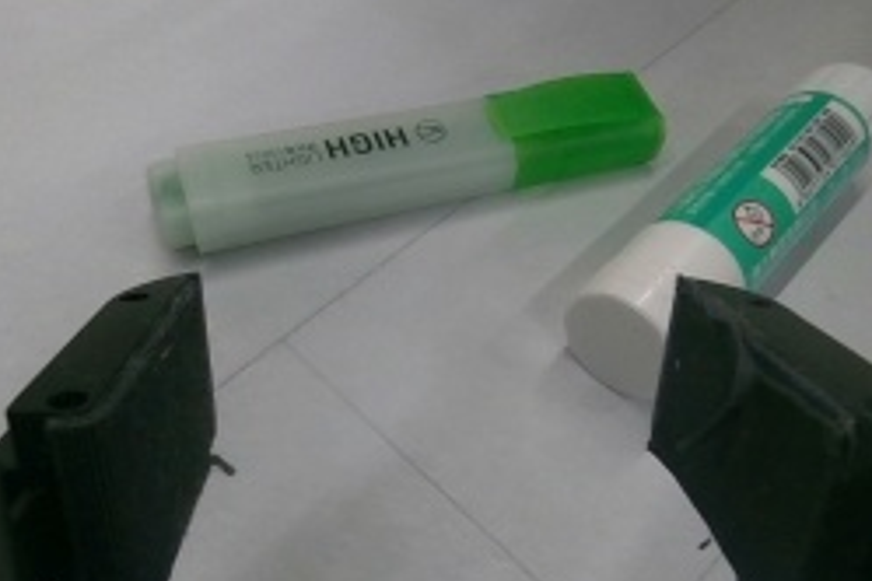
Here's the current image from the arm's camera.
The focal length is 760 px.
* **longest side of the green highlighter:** 4.7 inches
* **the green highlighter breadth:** 0.9 inches
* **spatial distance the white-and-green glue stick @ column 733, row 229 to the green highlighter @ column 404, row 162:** 2.8 inches
